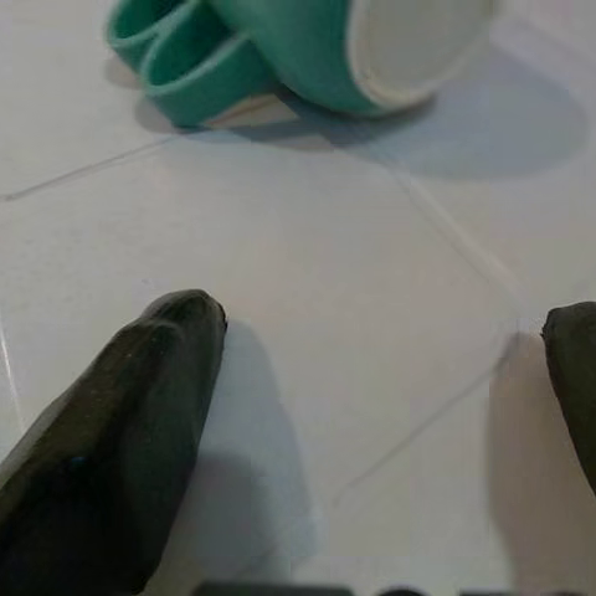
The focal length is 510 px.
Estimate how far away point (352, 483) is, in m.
0.091
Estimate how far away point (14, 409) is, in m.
0.096
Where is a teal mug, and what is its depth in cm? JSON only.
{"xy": [353, 56], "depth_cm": 11.5}
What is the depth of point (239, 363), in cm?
10.4
